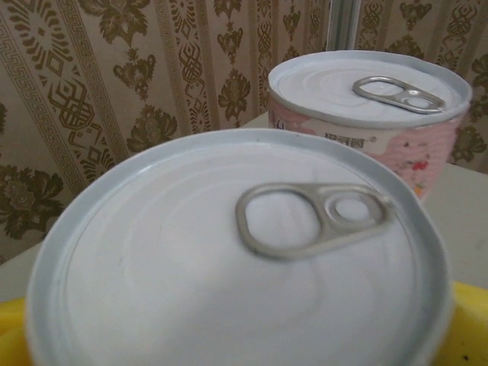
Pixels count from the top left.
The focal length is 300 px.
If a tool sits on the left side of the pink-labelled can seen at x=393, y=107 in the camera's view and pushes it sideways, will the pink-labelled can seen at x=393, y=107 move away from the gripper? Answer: Yes.
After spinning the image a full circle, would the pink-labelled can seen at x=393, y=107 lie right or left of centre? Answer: Right.
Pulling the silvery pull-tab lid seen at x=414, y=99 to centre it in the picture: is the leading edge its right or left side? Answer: Left.
